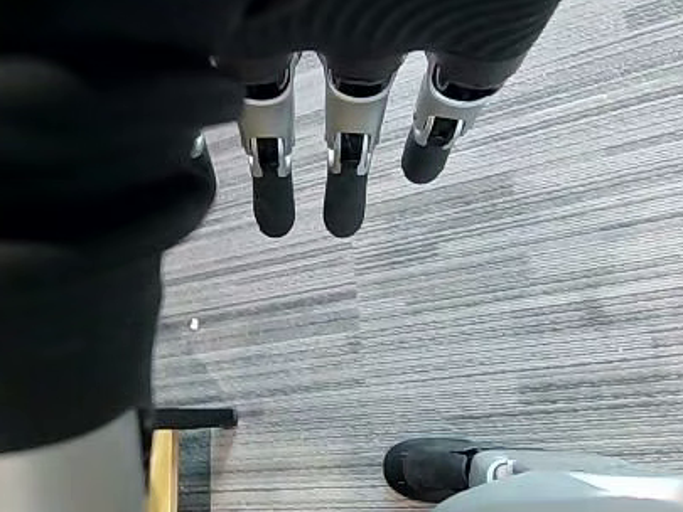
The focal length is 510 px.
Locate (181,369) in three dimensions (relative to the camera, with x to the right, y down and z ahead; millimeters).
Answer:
(-227, 162, 710)

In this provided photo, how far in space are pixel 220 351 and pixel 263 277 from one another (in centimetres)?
11.9

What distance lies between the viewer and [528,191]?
59.6cm

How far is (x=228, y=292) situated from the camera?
2.342 feet

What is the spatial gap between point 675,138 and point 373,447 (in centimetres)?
46.6

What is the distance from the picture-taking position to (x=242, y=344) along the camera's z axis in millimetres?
684

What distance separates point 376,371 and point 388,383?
0.064 ft

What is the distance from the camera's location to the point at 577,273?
55.5 centimetres

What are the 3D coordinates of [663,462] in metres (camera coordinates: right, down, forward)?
(0.297, 0.191, 0.489)

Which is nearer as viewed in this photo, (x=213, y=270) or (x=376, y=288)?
(x=376, y=288)

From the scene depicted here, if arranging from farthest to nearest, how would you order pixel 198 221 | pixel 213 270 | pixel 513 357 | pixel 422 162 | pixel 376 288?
pixel 213 270 > pixel 376 288 > pixel 513 357 > pixel 422 162 > pixel 198 221

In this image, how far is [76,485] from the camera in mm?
60

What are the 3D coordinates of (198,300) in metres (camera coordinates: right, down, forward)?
(-0.209, 0.065, 0.730)

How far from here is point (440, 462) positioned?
53.7 cm

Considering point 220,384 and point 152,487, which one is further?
point 220,384

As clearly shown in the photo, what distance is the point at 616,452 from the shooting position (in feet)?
1.649

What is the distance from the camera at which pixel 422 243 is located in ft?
2.056

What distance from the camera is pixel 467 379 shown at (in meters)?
0.568

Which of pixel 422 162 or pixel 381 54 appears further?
pixel 422 162

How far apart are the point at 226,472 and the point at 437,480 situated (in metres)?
0.273

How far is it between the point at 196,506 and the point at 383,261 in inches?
15.58

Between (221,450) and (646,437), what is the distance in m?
0.478

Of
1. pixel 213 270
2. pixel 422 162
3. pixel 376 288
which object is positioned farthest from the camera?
pixel 213 270
